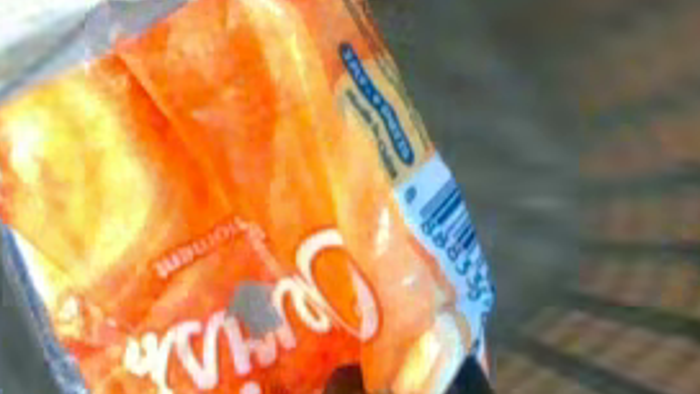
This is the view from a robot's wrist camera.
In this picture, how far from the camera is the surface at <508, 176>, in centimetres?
38.3 centimetres

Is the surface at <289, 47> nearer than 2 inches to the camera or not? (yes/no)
No

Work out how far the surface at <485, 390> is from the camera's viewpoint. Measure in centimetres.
8.9 centimetres

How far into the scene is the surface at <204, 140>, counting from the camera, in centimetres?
9.1 centimetres

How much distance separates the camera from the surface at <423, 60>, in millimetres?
378 millimetres

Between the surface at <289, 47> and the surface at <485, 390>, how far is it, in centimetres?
4.1 centimetres

